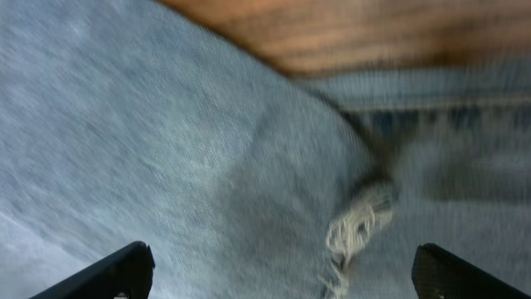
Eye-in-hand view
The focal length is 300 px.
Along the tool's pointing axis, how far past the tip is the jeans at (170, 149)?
Approx. 72 millimetres
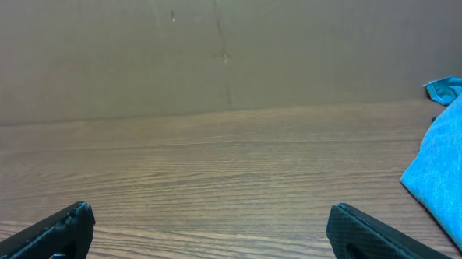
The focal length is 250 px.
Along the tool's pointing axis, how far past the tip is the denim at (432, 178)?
Approx. 177 millimetres
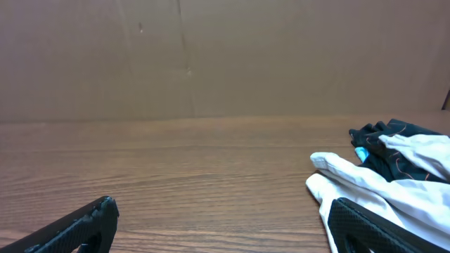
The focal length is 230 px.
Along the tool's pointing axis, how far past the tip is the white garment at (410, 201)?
Approx. 135 millimetres
